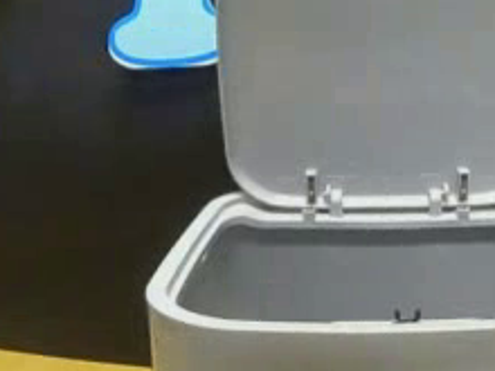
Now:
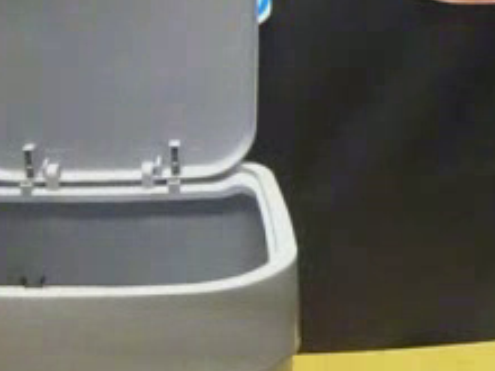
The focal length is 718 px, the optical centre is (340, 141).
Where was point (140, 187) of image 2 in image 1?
[428, 214]
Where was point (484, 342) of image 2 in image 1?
out of view
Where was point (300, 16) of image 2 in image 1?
out of view
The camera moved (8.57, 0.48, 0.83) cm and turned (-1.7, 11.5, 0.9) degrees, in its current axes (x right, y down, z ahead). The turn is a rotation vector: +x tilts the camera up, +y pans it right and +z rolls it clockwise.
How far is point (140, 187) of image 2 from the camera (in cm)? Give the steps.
Match in image 1: (428, 214)
Lens distortion: too large to triangulate
Depth by eye ≈ 41.7 cm
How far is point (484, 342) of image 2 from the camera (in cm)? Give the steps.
Match in image 1: out of view, so can't triangulate
Depth by eye ≈ 75.1 cm
